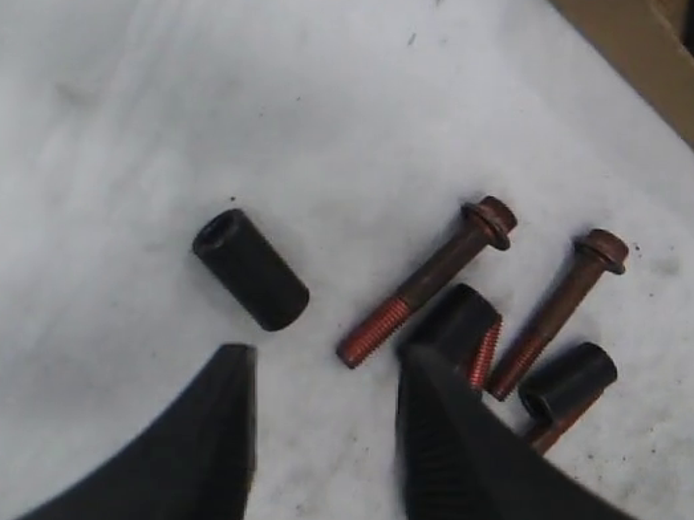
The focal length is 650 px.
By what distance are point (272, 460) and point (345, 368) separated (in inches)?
1.47

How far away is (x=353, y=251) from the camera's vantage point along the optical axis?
20.8 centimetres

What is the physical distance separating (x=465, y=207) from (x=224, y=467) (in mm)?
147

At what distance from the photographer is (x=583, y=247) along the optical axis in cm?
24.8

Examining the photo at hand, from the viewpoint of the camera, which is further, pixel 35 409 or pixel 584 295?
pixel 584 295

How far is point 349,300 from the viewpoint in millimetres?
213

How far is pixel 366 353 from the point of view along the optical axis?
0.211m

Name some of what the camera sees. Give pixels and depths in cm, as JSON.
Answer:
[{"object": "bolts", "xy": [426, 277], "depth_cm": 21.4}]

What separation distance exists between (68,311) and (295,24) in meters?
0.100

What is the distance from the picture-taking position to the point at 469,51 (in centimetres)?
21.0

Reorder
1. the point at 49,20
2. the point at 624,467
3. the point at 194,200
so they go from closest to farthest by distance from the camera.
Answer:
1. the point at 49,20
2. the point at 194,200
3. the point at 624,467

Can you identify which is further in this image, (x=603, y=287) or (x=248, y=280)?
(x=603, y=287)

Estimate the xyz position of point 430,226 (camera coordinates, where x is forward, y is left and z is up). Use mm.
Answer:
(220, -28, 11)

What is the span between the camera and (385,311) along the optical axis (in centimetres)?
21.2

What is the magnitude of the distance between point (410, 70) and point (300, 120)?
1.57 inches

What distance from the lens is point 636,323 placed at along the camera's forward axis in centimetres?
28.0

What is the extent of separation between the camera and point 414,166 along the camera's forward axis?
0.211m

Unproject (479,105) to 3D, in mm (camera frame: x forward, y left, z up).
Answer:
(217, -44, 51)
